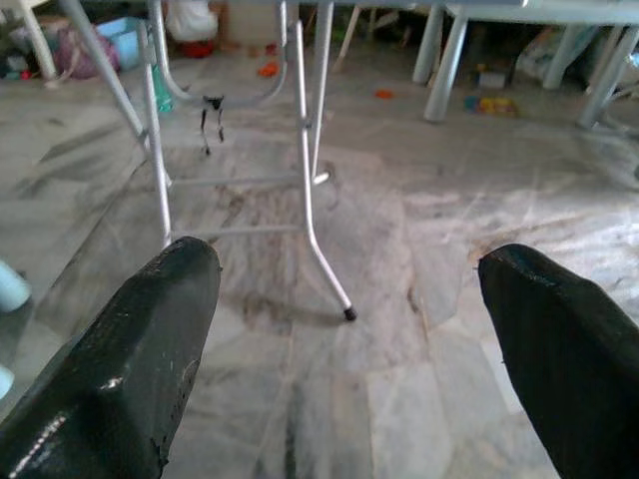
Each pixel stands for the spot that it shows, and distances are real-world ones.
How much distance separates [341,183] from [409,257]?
0.38 m

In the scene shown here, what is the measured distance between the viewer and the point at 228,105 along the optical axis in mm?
839

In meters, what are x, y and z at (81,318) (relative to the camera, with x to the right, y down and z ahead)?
(-0.549, 0.186, 0.902)

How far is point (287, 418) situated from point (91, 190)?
959 mm

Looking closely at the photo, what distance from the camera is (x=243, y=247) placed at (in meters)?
1.08

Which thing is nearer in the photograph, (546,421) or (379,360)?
(546,421)

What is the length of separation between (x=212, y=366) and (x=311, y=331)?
0.734ft

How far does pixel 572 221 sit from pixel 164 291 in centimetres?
137.6

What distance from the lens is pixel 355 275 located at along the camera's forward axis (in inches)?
40.27

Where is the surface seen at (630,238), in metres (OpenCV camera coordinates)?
(0.890, 0.002, 1.147)

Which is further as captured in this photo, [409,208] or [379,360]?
[409,208]

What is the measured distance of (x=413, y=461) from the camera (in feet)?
2.37

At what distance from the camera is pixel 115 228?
112.3 centimetres

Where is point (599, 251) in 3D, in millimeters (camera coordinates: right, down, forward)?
(769, 41, 1101)

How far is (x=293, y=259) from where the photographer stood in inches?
41.51

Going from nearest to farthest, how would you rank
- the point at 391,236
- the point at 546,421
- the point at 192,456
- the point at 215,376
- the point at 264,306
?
the point at 546,421 < the point at 192,456 < the point at 215,376 < the point at 264,306 < the point at 391,236

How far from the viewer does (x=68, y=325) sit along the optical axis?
88.9 centimetres

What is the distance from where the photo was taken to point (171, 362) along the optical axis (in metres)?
0.07

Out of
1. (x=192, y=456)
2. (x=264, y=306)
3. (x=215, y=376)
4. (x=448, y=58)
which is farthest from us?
(x=448, y=58)

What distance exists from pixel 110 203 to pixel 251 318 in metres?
0.63

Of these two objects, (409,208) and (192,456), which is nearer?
(192,456)

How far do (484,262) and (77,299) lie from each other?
3.456 ft

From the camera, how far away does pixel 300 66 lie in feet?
2.69
